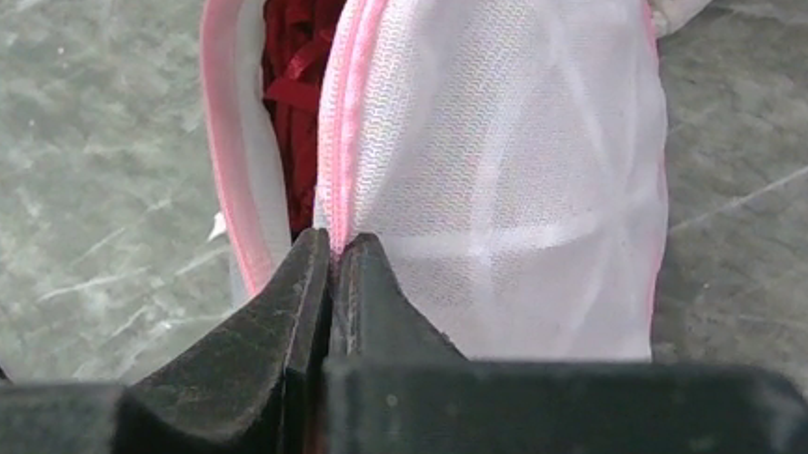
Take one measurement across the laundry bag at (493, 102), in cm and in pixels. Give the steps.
True size ≈ 13.0 cm
Endpoints: (206, 108), (663, 99)
Size in pixels = √((663 − 206)² + (108 − 99)²) = 457 px
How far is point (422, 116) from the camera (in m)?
0.146
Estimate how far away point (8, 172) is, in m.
0.401
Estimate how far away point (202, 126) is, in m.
0.393
